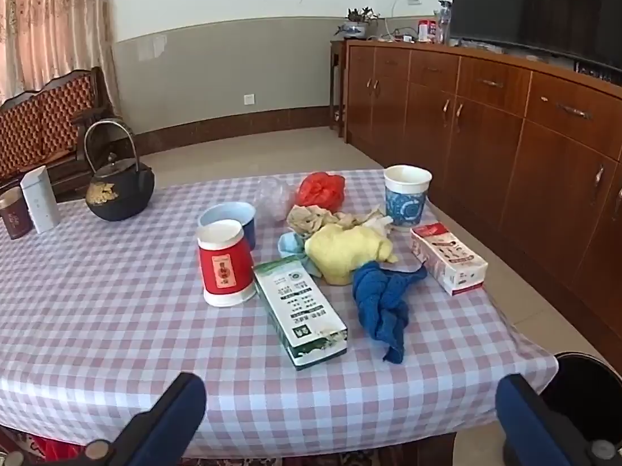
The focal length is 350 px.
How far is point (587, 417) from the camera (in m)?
0.597
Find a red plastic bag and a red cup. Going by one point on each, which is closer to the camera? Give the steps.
Red plastic bag: at (321, 189), depth ≈ 51.8 cm
Red cup: at (226, 262), depth ≈ 35.6 cm
Depths: 35.6 < 51.8
Answer: red cup
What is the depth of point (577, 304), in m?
0.949
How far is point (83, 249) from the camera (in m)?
0.478
